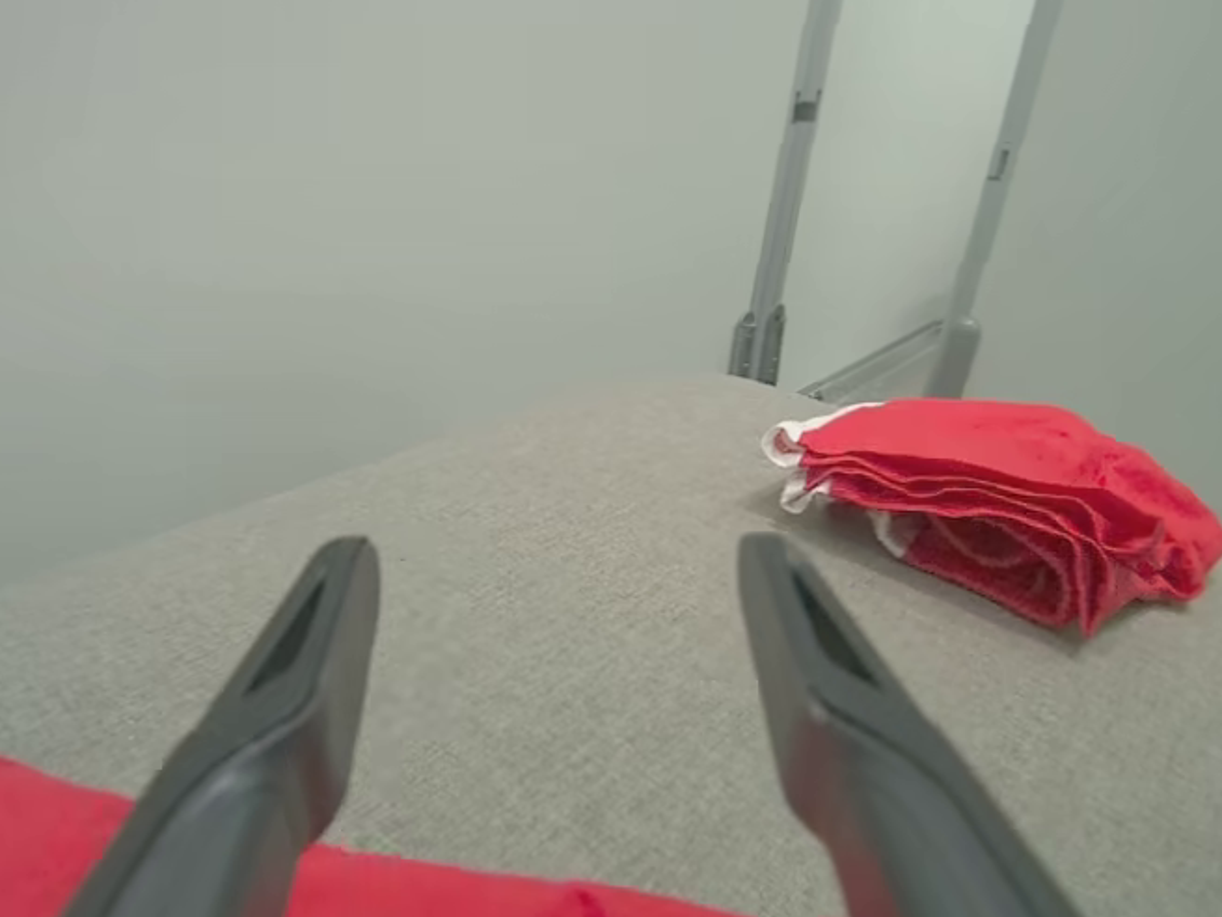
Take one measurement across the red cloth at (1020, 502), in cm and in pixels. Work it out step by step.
Physical size ≈ 16.8 cm
Edges: (835, 416), (1201, 586)
Apparent size = √((1201 − 835)² + (586 − 416)²) = 404 px
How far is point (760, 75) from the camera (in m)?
1.036
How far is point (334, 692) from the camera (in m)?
0.084
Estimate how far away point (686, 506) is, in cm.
42.2
